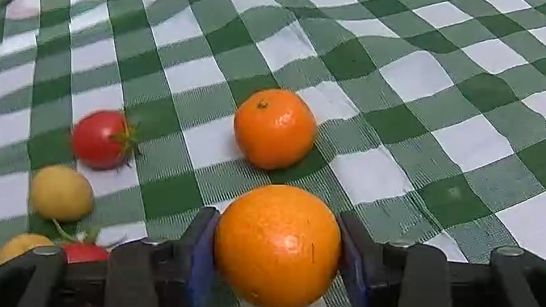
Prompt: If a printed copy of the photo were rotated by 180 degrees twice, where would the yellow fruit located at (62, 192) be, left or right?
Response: left

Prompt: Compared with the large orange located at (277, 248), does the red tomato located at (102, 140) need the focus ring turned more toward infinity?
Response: yes

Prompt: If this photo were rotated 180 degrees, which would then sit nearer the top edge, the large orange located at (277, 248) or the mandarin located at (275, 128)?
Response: the large orange

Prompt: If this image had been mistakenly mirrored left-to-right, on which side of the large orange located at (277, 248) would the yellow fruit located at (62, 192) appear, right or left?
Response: right

